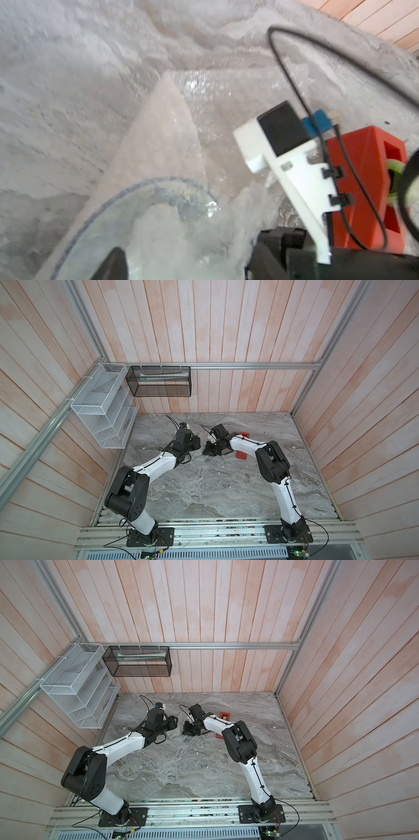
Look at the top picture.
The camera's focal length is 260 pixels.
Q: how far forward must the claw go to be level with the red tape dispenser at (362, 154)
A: About 0.173 m.
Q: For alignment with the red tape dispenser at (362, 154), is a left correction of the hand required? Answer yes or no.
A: No
